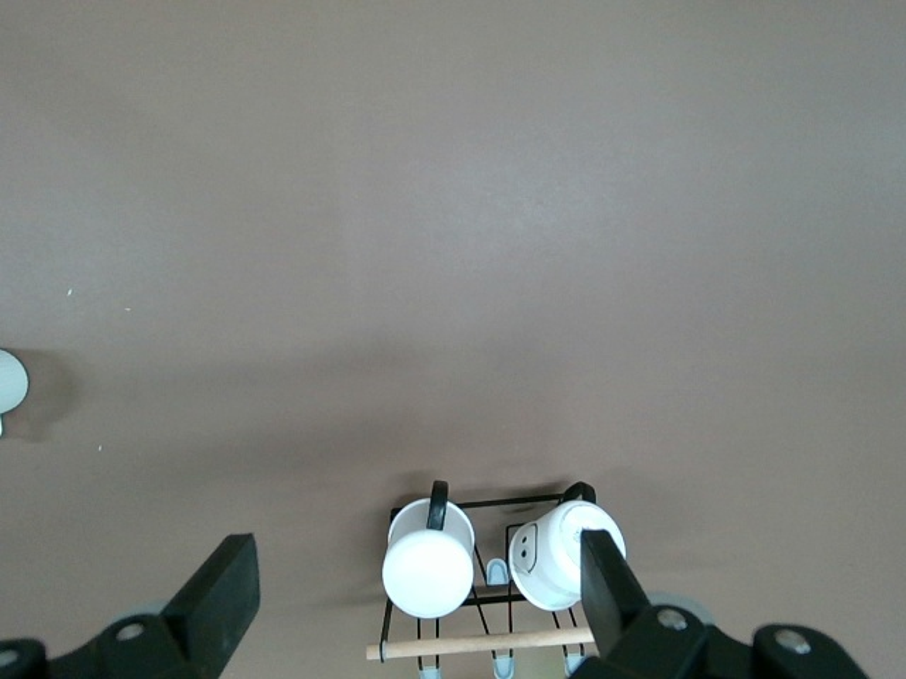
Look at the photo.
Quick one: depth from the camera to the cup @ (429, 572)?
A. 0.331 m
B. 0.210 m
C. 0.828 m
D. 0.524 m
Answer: D
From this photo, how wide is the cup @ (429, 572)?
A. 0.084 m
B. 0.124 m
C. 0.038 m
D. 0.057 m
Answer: A
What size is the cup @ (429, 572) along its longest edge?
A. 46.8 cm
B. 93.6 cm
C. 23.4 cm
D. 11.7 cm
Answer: D
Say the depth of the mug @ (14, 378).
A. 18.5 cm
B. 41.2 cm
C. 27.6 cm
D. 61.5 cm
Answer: D
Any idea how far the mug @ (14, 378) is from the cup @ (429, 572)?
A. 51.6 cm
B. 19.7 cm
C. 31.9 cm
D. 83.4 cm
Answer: A
